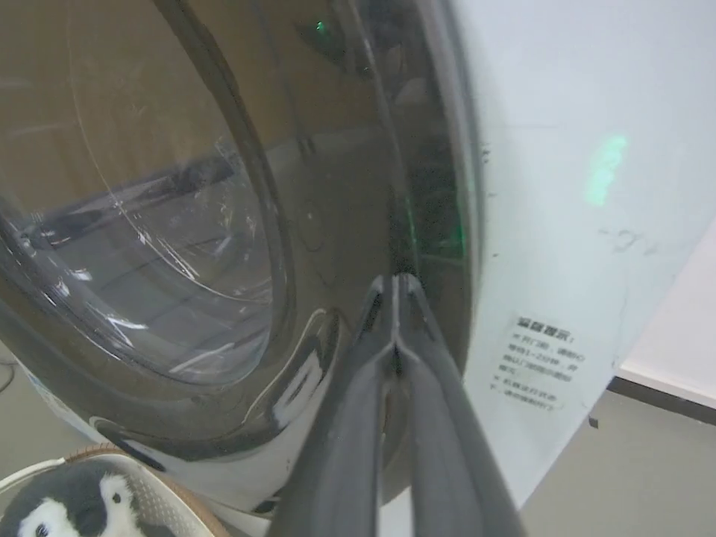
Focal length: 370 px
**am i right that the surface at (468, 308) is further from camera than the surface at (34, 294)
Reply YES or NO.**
NO

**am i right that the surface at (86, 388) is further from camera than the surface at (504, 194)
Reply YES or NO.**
YES

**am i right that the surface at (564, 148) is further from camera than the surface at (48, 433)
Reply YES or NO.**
NO

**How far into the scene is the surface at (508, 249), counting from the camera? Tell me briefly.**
It's about 14.1 cm away.

